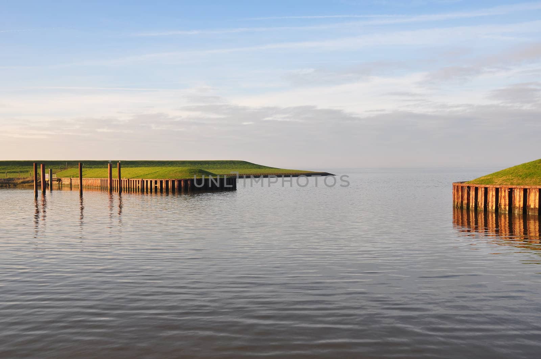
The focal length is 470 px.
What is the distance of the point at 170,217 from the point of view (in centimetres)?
3778

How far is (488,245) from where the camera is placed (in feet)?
79.0

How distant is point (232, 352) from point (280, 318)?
2.35m

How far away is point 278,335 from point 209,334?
1.59 meters

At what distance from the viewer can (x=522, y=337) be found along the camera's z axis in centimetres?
1049

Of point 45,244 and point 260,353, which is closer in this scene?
point 260,353

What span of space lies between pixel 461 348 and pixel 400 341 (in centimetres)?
124

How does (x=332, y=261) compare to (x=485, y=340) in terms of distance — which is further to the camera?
(x=332, y=261)

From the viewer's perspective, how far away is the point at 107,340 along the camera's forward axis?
1042 cm

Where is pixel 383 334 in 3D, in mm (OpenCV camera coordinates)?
(2597, 3545, 10742)

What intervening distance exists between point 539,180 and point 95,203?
4628 cm

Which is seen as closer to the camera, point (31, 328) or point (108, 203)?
point (31, 328)

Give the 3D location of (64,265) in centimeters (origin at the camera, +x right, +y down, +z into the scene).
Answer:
(-832, 347, 1895)

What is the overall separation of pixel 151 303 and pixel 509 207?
32887mm

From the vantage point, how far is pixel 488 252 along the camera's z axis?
2192 cm

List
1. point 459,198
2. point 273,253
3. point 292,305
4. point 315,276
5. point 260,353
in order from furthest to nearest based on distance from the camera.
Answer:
point 459,198
point 273,253
point 315,276
point 292,305
point 260,353

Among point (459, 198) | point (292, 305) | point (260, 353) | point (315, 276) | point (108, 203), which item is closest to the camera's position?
point (260, 353)

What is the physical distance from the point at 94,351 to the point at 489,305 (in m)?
10.3

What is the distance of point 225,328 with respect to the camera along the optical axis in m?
11.2

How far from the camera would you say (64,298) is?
13.9 metres

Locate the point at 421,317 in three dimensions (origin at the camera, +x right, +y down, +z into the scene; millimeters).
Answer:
(3825, 3495, 11891)

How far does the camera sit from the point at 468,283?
15.6 m

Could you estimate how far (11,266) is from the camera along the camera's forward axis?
1872 cm
